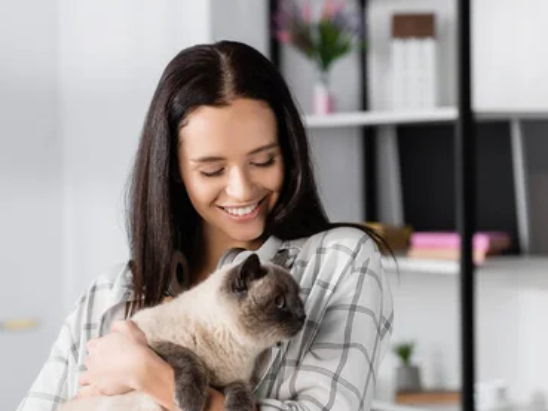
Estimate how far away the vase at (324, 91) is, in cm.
373.0
